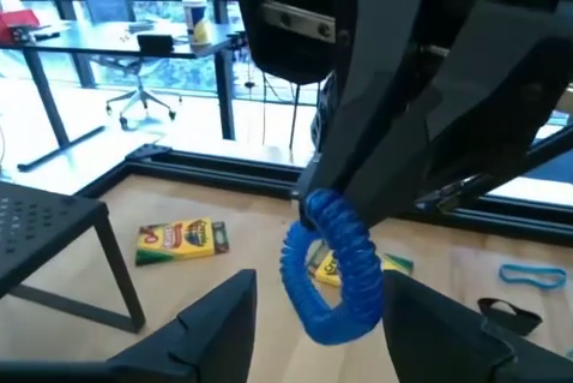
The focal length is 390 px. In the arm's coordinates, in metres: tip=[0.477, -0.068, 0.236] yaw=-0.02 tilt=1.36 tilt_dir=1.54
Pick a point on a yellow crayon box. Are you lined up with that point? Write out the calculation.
Yellow crayon box: at (184, 239)
Where the gripper would land if lowered straight down: (316, 304)
Offset right in the picture ≈ -0.136 m
Offset up in the picture ≈ 0.333 m
Picture right, in the arm's axes = (cos(yaw), sin(yaw)) = (cos(-0.02), sin(-0.02)) = (1.000, -0.020)
Picture up, in the arm's axes = (-sin(yaw), cos(yaw)) = (0.020, 1.000)
Move = offset right × picture right + offset up × picture up = -0.136 × (1.000, -0.020) + 0.333 × (0.020, 1.000) = (-0.129, 0.336) m
New position = tip + move = (0.477, -0.068) + (-0.129, 0.336) = (0.348, 0.268) m
Length of the move = √((-0.129)² + 0.336²) = 0.360 m
Lined up (within 0.02 m)? 0.360 ≥ 0.02, so no
